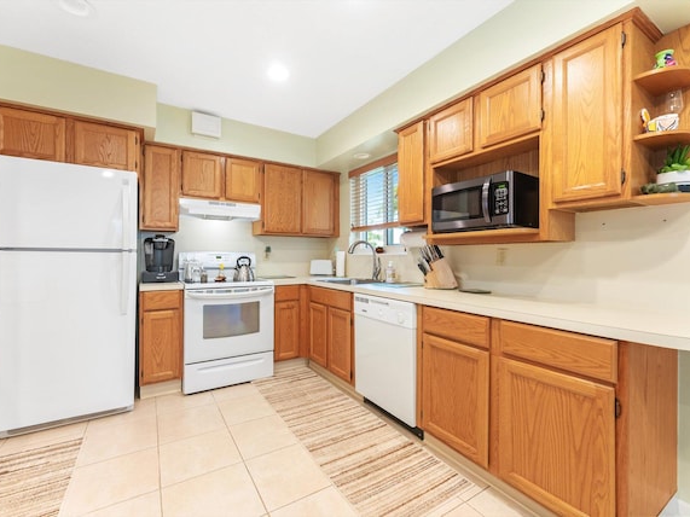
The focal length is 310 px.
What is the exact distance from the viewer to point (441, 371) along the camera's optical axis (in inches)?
74.4

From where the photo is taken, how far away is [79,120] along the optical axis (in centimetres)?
231

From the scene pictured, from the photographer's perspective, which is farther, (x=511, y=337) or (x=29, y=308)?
(x=29, y=308)

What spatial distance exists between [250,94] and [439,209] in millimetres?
1941

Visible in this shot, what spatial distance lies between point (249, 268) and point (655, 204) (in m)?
3.17

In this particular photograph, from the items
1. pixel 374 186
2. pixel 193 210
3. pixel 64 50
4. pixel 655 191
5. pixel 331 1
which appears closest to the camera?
pixel 655 191

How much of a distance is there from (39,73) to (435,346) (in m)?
3.27

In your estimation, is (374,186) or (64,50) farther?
(374,186)

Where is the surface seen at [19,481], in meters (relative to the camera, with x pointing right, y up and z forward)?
(-1.74, -1.19, 1.60)

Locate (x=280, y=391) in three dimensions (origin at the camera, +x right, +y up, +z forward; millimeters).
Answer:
(-578, -1189, 2777)

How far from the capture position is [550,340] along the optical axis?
1.39m

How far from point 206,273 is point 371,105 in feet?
7.70

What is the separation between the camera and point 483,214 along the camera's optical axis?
76.5 inches

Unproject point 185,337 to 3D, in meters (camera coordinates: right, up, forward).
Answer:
(-1.40, -0.69, 2.68)

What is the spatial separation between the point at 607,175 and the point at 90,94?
3.35 metres

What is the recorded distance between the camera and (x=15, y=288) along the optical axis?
6.31 feet

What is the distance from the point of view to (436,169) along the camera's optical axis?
242cm

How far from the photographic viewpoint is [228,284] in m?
2.90

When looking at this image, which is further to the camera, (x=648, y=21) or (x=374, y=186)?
(x=374, y=186)

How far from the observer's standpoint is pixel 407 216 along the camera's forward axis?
8.50 ft

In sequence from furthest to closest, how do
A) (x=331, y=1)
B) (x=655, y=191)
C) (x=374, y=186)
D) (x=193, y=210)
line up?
(x=374, y=186)
(x=193, y=210)
(x=331, y=1)
(x=655, y=191)

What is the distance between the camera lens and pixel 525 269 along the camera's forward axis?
212cm

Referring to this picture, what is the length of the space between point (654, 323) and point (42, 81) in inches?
148
